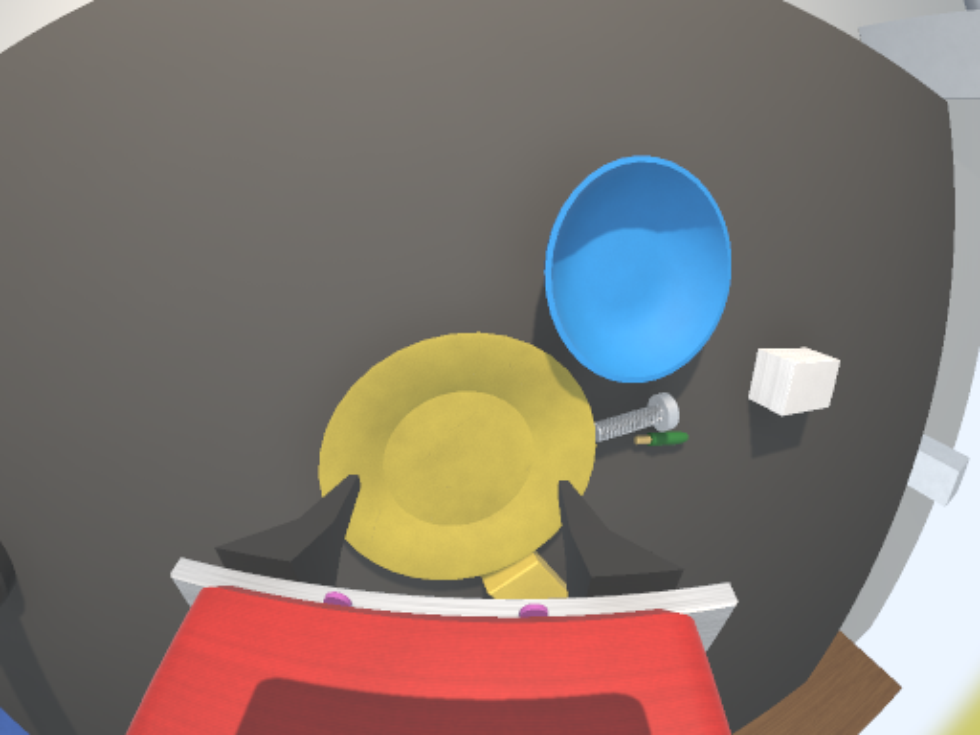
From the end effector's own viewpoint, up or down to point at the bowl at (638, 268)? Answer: up
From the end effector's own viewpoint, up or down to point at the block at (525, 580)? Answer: down
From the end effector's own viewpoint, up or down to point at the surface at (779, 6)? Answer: up
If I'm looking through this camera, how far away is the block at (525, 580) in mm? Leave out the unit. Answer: 254
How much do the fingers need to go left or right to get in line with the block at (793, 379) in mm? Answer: right 209
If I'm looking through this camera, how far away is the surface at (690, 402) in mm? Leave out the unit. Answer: 277
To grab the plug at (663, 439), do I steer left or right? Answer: right
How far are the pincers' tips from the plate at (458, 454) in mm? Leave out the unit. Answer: 119
